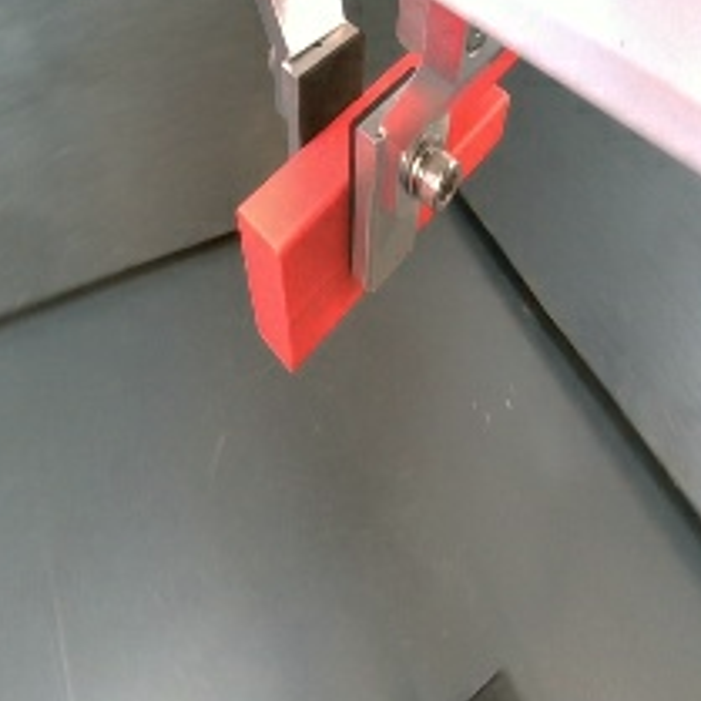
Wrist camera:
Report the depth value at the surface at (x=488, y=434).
25.3cm

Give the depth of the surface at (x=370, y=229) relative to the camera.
12.7cm

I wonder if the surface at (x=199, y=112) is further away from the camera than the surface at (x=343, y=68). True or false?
true

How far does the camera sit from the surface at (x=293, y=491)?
22.9cm

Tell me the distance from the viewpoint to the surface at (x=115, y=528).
21.2cm

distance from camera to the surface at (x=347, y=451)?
24.1cm

